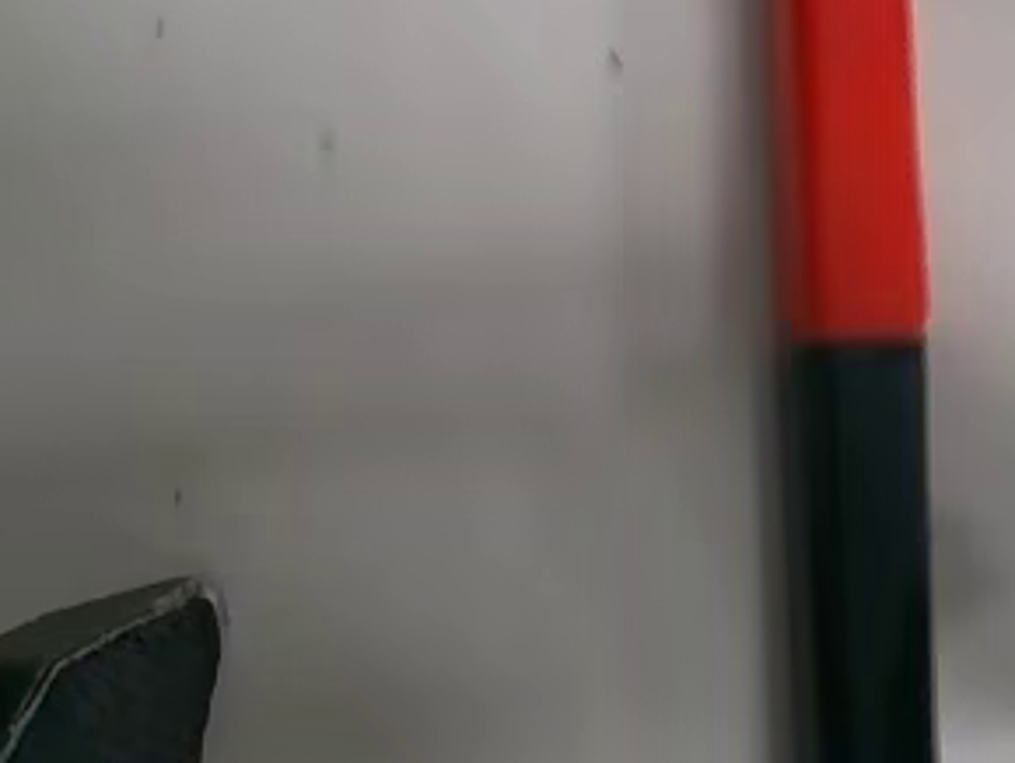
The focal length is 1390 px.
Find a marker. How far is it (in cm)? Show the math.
Location: (852, 190)
Edge pixels: (789, 607), (929, 604)
Span in the image = √((929 − 789)² + (607 − 604)²) = 140 px
Actual span ≈ 1.1 cm
Depth = focal length × actual span / span in the image = 1390 × 1.1 / 140 = 10.9 cm
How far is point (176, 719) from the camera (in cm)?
9.4
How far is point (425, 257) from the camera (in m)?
0.114
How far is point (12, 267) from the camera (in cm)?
11.2
